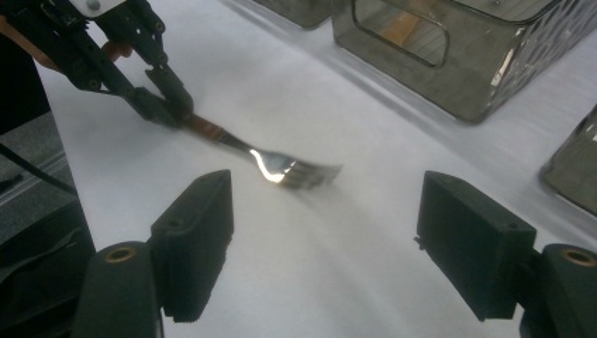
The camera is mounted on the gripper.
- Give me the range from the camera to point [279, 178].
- 8.4 inches.
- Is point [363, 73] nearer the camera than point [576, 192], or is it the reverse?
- Point [576, 192].
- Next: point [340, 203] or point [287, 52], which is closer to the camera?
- Point [340, 203].
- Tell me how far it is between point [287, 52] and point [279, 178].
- 5.4 inches.
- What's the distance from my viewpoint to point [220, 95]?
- 10.7 inches.
